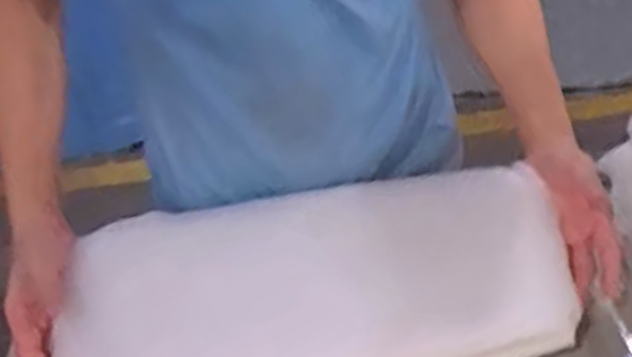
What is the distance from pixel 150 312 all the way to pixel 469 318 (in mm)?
298

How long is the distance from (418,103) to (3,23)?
0.442 m

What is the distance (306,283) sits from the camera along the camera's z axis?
2.891 feet

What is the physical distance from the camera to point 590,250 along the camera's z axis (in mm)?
883

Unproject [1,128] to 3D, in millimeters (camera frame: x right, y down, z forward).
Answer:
(-382, -61, 1158)

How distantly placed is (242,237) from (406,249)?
16.1 cm

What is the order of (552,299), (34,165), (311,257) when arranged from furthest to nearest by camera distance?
1. (34,165)
2. (311,257)
3. (552,299)

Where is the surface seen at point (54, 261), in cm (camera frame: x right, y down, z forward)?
(-23.7, 7.5, 86.1)

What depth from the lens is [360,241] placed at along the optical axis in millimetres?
907

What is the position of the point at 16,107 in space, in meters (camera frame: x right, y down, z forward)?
(-0.351, -0.084, 1.115)

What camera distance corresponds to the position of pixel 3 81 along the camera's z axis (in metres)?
1.075

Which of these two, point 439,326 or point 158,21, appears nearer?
point 439,326

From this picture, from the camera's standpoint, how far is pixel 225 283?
0.886 meters

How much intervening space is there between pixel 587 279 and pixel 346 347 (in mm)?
248

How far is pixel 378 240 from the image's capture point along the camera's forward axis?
90.6cm

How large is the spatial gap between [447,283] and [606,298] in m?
0.160

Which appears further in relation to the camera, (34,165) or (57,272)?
(34,165)

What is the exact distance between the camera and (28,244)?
881 millimetres

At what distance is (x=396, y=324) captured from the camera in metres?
0.845

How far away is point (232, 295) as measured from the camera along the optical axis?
0.881 m

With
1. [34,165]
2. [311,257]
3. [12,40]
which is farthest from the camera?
[34,165]

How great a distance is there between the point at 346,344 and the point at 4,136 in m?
0.565

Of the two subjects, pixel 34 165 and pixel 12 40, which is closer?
pixel 12 40
